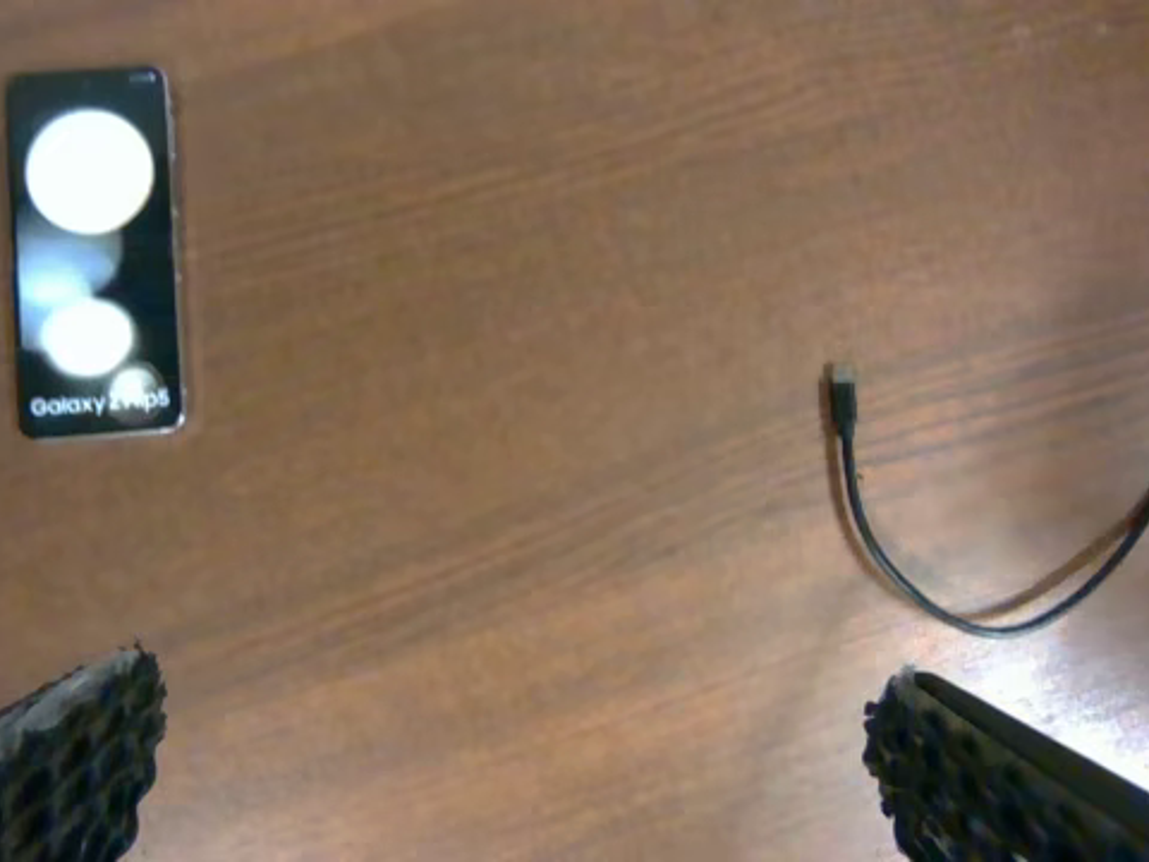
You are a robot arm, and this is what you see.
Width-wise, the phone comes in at 7.2cm.
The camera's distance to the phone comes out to 35.0cm.
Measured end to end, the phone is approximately 16.6cm.
